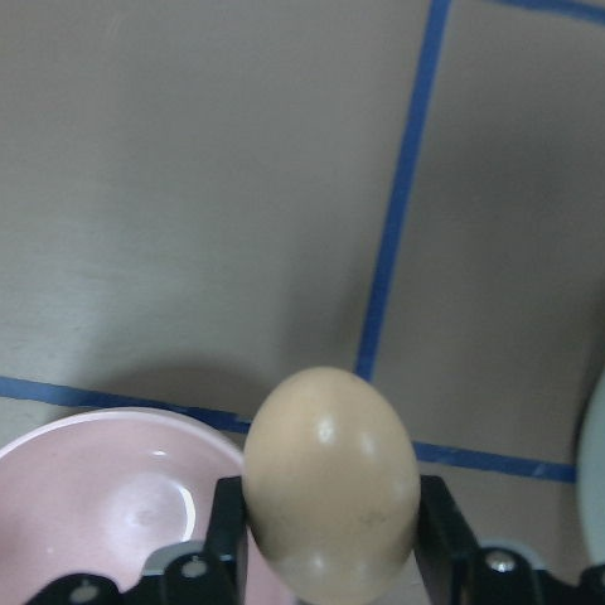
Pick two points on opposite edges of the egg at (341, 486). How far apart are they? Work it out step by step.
Real size ≈ 4.2 cm
Edge pixels: (243, 486), (419, 486)
Size in pixels = 419 - 243 = 176 px
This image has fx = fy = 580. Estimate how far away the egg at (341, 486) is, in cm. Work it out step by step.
Distance from the camera = focal length · real size / size in pixels = 580 · 4.2 / 176 = 13.8 cm
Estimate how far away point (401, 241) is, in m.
0.30
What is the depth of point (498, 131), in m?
0.30
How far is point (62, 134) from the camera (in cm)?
28.6
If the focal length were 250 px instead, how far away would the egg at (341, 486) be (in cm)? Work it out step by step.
Distance from the camera = focal length · real size / size in pixels = 250 · 4.2 / 176 = 6.0 cm
